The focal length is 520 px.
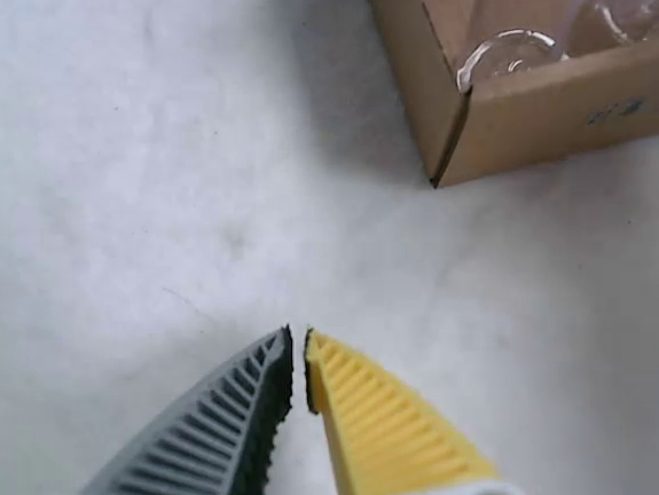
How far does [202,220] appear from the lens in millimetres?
180

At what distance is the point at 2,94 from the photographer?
197mm

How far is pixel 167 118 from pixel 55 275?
0.068 meters

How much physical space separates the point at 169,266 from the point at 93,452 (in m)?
0.063

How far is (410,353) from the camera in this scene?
165 mm

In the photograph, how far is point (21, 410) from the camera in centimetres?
17.0

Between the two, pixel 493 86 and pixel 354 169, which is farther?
pixel 354 169

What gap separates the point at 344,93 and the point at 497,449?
0.129 m

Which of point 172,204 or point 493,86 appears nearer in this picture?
point 493,86

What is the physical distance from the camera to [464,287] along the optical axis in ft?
0.552

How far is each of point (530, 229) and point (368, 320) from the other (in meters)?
0.061

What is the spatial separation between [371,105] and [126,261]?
102 mm

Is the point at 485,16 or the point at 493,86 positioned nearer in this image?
the point at 493,86

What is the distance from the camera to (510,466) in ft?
0.507

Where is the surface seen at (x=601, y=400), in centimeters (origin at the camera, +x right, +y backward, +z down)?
(8.2, -15.8, 4.6)

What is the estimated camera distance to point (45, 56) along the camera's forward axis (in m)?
0.199

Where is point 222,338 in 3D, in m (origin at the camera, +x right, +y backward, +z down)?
(-0.035, -0.169, 0.030)

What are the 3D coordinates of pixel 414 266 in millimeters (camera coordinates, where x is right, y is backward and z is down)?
(28, -171, 6)

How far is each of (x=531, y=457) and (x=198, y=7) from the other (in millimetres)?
194

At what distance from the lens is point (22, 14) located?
0.666ft

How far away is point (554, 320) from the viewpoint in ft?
0.536
